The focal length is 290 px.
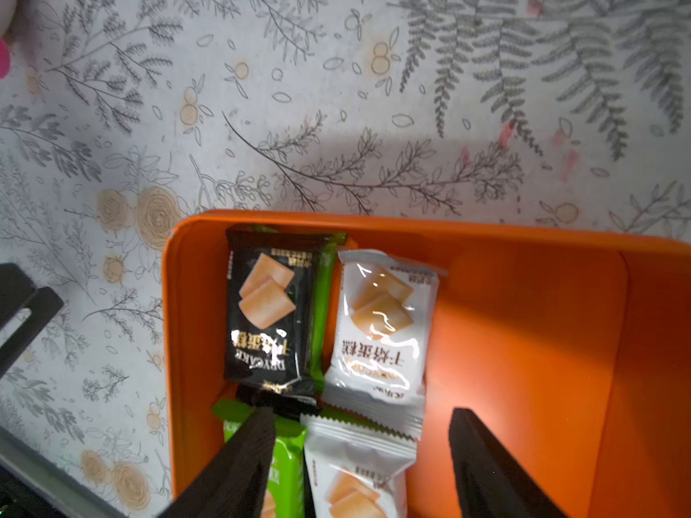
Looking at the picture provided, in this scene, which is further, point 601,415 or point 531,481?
point 601,415

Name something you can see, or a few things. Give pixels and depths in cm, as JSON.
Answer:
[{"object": "green wrapper", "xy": [322, 305], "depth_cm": 14.5}, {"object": "white packet", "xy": [383, 323], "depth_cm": 13.2}, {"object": "black packet", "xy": [267, 310], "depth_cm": 13.7}, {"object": "green packet", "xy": [285, 466], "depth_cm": 14.0}]

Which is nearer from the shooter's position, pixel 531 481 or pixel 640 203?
pixel 531 481

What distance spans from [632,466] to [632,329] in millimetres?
48

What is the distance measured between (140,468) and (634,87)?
1.211ft

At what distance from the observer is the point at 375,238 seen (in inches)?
5.79

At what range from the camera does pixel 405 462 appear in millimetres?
130

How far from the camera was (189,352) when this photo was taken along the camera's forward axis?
136 mm

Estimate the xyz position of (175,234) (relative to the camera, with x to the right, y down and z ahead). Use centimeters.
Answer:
(-6.5, -0.9, 11.5)

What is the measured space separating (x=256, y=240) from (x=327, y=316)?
51mm

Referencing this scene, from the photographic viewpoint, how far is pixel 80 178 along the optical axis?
0.211 metres

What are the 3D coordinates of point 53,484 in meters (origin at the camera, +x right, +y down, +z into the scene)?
(-0.260, 0.188, 0.274)

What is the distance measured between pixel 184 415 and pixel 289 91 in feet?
0.510

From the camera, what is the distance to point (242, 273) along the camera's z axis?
0.140m

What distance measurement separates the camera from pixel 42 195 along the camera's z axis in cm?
22.5

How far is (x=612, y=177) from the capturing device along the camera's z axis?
0.375 ft

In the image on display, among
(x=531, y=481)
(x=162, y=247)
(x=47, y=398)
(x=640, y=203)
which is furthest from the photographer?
(x=47, y=398)

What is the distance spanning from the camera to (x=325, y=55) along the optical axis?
0.480 ft
